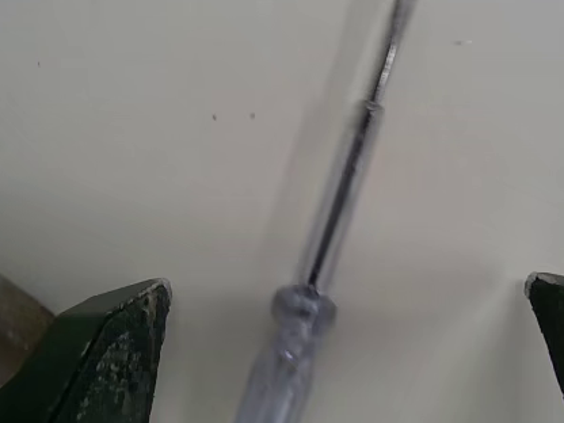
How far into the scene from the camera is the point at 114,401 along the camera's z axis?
7.4 cm

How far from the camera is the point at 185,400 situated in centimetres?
10.8

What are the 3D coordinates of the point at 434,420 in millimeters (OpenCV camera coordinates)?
(31, 43, 106)

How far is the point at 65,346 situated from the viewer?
0.069m

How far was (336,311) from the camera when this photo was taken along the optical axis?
10.5 cm

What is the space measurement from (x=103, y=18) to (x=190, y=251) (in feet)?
0.161

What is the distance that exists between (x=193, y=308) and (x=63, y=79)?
53mm

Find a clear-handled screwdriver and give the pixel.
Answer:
(312, 309)

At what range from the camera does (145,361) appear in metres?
0.089

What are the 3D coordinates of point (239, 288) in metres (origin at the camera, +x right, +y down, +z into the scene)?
(-0.009, 0.016, 0.109)

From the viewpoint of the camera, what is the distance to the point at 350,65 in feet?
0.342

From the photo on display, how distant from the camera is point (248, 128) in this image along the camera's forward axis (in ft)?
0.353

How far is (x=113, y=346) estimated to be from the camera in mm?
75

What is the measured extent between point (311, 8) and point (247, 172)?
0.034m
